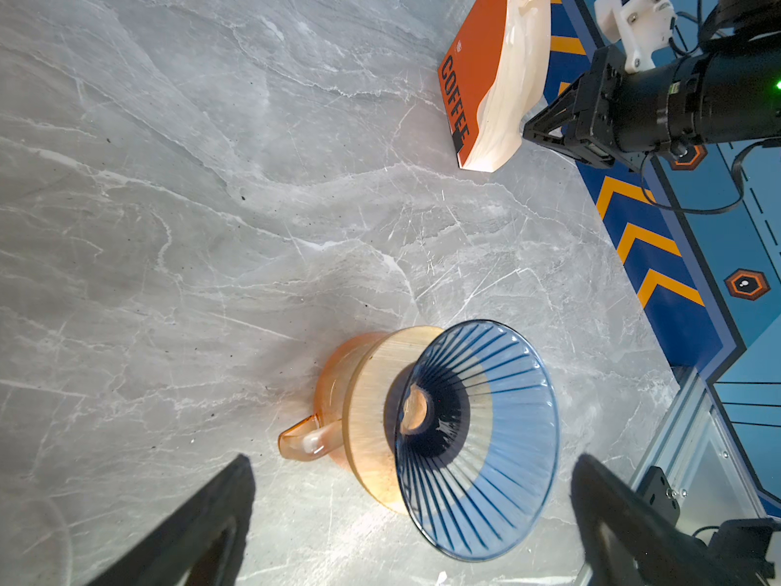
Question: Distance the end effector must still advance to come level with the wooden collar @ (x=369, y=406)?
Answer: It's 7 cm.

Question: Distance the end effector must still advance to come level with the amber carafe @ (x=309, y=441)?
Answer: It's 7 cm.

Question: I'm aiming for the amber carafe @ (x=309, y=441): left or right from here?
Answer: Going by the photo, left.

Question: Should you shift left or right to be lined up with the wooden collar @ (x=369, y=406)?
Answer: My answer: left.

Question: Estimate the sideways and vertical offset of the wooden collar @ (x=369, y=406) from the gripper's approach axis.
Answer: Move the gripper 2 cm left and 5 cm down.

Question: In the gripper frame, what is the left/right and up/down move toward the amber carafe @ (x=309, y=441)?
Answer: The sideways and vertical offset from the gripper's axis to the amber carafe @ (x=309, y=441) is 6 cm left and 7 cm down.

